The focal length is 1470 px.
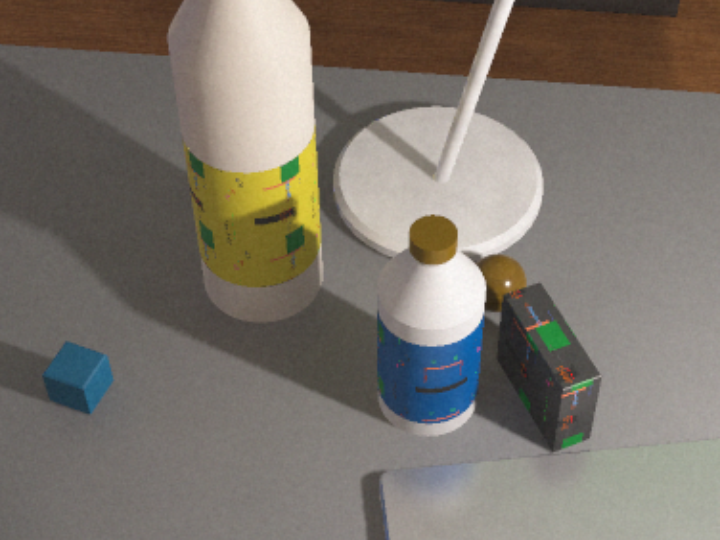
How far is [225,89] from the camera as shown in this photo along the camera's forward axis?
90.7 centimetres

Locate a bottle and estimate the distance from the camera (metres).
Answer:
(247, 129), 0.932 metres

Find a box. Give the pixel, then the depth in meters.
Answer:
(548, 366), 0.958 meters

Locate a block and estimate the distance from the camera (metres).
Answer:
[77,378], 1.009 metres

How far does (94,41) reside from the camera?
2202mm

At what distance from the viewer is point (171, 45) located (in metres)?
0.92

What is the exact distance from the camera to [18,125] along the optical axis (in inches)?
47.83

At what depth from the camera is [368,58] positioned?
217.4cm

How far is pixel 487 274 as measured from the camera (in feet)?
3.46

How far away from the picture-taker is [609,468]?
0.98 m
